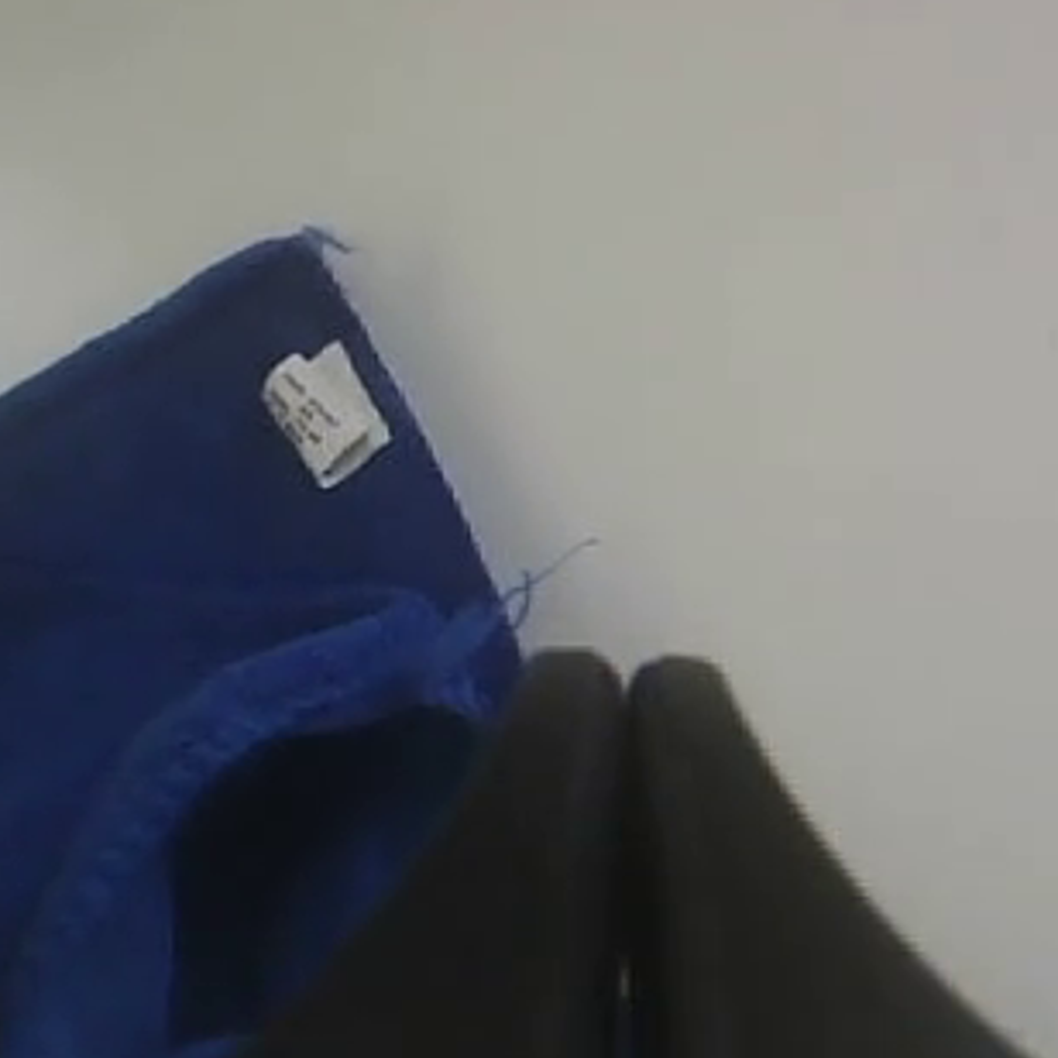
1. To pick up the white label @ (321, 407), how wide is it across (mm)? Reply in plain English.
A grasp on the white label @ (321, 407) requires a jaw opening of about 17 millimetres.
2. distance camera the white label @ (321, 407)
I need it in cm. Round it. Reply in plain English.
The white label @ (321, 407) sits 34 centimetres from the camera.
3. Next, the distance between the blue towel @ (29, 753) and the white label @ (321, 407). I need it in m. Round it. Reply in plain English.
In the real scene, the blue towel @ (29, 753) and the white label @ (321, 407) are separated by 0.09 metres, point to point.
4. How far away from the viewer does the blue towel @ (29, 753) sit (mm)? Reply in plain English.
The estimated depth of the blue towel @ (29, 753) from the camera is 325 millimetres.
